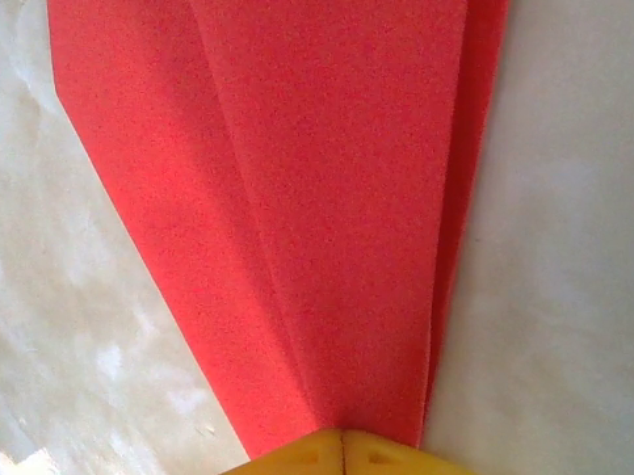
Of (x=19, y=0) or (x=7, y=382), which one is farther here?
(x=7, y=382)

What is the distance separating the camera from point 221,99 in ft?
0.293

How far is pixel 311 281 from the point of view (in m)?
0.085

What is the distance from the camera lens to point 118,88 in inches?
4.22

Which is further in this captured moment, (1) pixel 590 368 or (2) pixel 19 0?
(2) pixel 19 0

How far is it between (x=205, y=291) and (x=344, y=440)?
0.042 m

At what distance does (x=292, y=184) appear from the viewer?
0.270 feet

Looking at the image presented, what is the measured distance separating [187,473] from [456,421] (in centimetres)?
7.8

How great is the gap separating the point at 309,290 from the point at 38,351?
0.370 ft

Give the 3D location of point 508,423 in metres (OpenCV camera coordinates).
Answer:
(0.028, 0.027, 0.073)

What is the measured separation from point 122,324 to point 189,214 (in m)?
0.041

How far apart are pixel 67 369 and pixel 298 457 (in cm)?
10.0

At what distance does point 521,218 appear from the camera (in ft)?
0.215

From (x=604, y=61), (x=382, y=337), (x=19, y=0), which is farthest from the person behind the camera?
(x=19, y=0)

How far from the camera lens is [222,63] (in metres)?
0.085

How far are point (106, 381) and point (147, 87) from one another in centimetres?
8.0

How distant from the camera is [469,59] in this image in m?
0.064

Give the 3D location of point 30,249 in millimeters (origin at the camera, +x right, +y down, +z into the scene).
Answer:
(-79, 4, 146)

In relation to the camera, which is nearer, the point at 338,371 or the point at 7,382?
the point at 338,371

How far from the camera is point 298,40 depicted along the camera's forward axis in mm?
76

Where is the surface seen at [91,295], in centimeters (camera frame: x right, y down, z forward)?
(-5.7, 1.5, 13.3)

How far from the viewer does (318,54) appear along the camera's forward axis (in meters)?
0.075

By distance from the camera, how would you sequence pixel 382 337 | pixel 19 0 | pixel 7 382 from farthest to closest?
pixel 7 382
pixel 19 0
pixel 382 337
